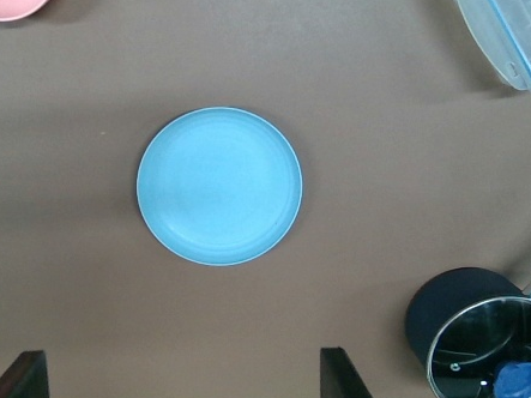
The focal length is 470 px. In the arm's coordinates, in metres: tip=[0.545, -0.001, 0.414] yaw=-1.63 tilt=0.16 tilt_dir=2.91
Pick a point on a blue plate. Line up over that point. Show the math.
Blue plate: pixel (219, 187)
Where the gripper would land: (213, 141)
Error right in the image ≈ 0.007 m
Error up in the image ≈ -0.059 m
Image right, in the arm's axes = (cos(yaw), sin(yaw)) = (cos(-1.63), sin(-1.63)) = (-0.059, -0.998)
Image up, in the arm's axes = (-sin(yaw), cos(yaw)) = (0.998, -0.059)
Move = error right × image right + error up × image up = 0.007 × (-0.059, -0.998) + (-0.059) × (0.998, -0.059) = (-0.059, -0.004) m
Goal = tip + move = (0.545, -0.001) + (-0.059, -0.004) = (0.486, -0.005) m
Length of the move = √((-0.059)² + (-0.004)²) = 0.059 m
Lined up to begin with (within 0.02 m)? 0.059 ≥ 0.02, so no
